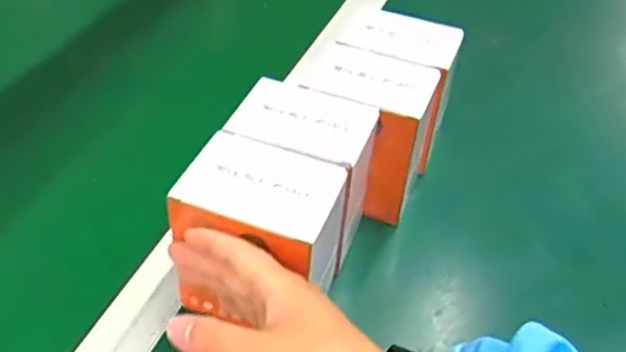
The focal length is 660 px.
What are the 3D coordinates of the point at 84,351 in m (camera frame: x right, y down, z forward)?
(-0.139, 0.107, 0.405)

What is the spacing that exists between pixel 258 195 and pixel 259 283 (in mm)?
56

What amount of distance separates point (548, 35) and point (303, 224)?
0.732 m

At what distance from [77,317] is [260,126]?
17.0cm

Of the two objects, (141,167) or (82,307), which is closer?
(82,307)

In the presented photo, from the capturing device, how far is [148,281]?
0.436 metres

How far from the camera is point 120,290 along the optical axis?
0.436 m

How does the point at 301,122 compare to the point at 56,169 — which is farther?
the point at 56,169

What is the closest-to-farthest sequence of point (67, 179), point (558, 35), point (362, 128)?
point (362, 128), point (67, 179), point (558, 35)

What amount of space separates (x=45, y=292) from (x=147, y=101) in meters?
0.227

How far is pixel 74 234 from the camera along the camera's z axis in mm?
476

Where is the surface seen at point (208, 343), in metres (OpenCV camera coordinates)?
(-0.049, 0.079, 0.311)

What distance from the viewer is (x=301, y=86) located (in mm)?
456

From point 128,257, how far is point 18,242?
0.264 feet

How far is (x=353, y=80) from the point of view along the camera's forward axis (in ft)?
1.524

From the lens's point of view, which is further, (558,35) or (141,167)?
(558,35)

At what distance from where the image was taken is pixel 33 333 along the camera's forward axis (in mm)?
417

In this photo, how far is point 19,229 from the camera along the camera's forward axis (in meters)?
0.476

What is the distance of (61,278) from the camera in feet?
1.471

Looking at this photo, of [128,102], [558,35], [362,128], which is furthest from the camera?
[558,35]

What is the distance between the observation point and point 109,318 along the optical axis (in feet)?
1.385

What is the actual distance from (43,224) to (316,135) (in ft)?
0.714

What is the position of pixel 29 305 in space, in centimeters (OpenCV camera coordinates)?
(-18.4, 8.4, 43.1)
